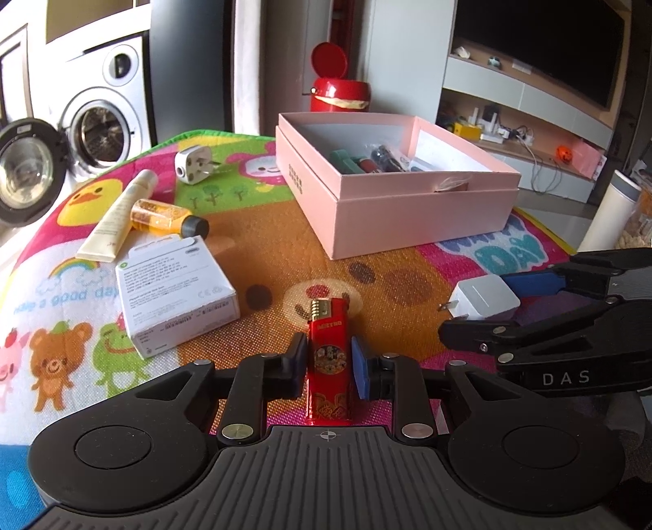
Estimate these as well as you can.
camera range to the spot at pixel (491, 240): 0.27m
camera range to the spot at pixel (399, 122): 0.38m
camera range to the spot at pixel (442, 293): 0.21m
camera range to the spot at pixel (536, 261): 0.25m
